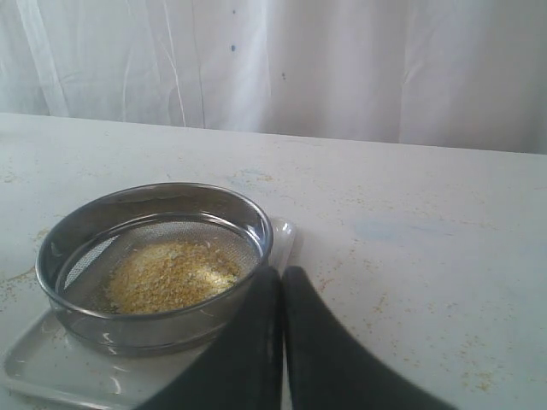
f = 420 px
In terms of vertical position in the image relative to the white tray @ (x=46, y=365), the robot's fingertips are further up.
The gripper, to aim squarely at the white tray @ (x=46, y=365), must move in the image down.
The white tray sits 32.8 centimeters from the camera.
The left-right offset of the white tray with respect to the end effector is 17.4 centimeters to the left.
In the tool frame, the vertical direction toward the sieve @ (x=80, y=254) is down.
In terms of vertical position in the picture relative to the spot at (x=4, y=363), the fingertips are further up.
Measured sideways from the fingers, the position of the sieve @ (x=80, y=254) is 19.2 centimeters to the left.
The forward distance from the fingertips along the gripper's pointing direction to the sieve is 27.9 centimeters.
